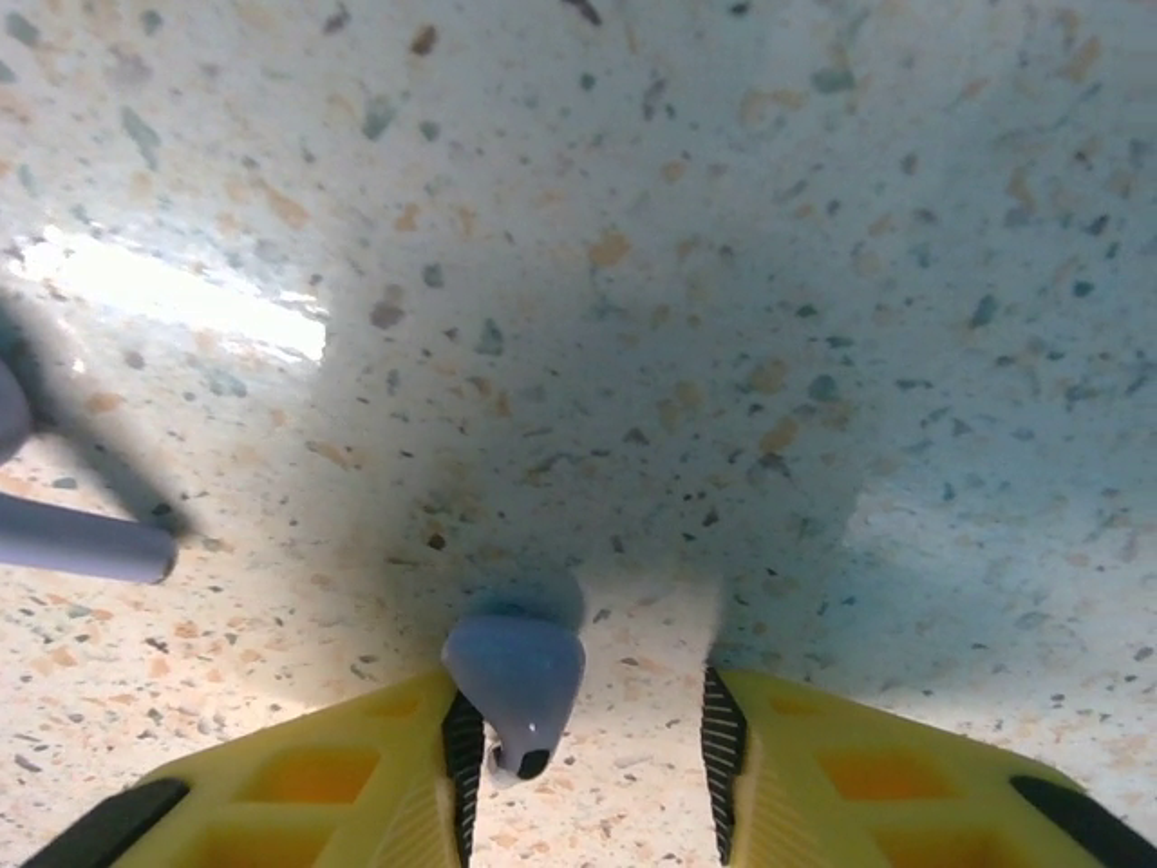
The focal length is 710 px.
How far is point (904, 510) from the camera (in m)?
0.08
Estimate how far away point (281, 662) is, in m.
0.09
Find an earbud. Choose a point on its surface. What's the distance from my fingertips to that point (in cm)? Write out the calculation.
Where the fingertips would meet: pixel (591, 704), depth ≈ 9.3 cm
Earbud: pixel (512, 664), depth ≈ 8.1 cm
Ahead = object depth - fingertip depth = 8.1 - 9.3 = -1.2 cm
Right of the fingertips ≈ -0.9 cm
Down from the fingertips ≈ -0.9 cm
Total distance = sqrt(ahead^2 + right^2 + down^2) = sqrt((-1.2)^2 + (-0.9)^2 + (-0.9)^2) = 1.7 cm
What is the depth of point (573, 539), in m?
0.08
